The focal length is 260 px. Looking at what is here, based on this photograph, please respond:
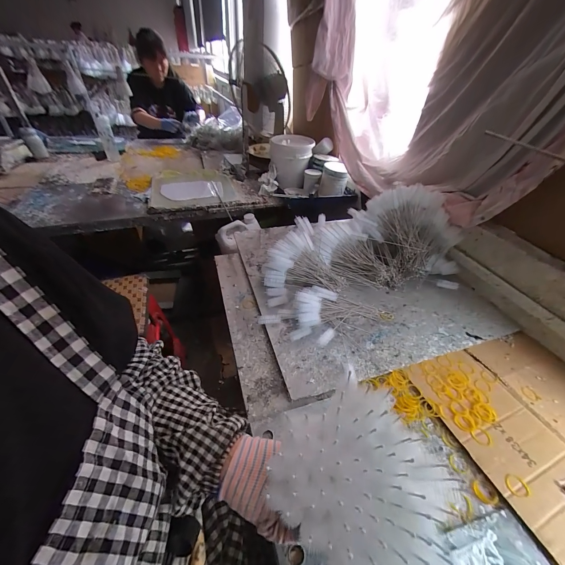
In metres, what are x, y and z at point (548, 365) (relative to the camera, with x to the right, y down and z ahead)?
(0.564, 0.176, 0.542)

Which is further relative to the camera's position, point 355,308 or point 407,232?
point 407,232

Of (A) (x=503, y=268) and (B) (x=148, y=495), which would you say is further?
(A) (x=503, y=268)

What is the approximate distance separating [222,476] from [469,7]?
1.037 m

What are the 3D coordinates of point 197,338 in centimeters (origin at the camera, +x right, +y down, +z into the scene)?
(-45.0, 29.4, 135.4)

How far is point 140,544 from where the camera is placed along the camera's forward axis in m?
0.213

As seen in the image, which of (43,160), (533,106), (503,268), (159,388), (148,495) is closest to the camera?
(148,495)

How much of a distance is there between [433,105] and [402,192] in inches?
11.62

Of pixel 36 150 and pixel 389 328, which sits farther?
pixel 36 150

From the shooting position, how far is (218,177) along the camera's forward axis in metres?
1.210

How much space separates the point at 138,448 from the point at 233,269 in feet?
1.762

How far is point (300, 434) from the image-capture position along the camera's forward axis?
0.234 m

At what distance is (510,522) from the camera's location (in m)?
0.355

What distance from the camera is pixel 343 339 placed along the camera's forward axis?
0.567 meters

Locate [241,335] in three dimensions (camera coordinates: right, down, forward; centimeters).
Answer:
(-9.2, 11.9, 57.2)

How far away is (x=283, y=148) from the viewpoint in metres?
1.057

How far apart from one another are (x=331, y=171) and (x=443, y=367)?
0.813 m

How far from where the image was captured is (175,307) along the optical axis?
1.458 metres

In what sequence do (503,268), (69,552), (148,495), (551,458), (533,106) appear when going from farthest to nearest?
1. (503,268)
2. (533,106)
3. (551,458)
4. (148,495)
5. (69,552)

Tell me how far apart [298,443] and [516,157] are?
73.5 cm

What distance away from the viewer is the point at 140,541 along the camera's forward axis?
0.703 ft

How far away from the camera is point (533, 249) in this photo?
595mm

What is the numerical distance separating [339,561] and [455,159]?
83.7 centimetres
